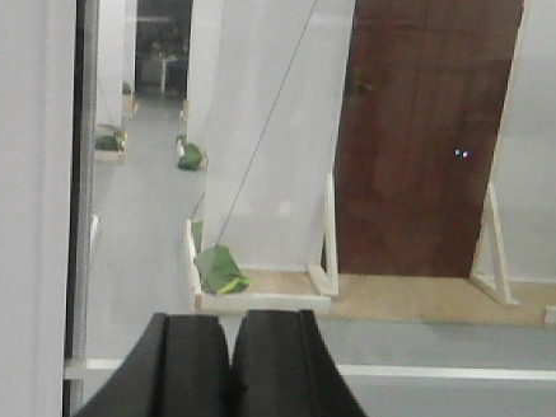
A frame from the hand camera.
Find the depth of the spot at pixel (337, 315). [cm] 49.1 centimetres
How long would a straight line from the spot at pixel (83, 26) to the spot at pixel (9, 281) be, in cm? 17.4 centimetres
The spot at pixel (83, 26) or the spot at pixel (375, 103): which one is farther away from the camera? the spot at pixel (375, 103)
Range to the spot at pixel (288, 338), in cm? 10.3 centimetres
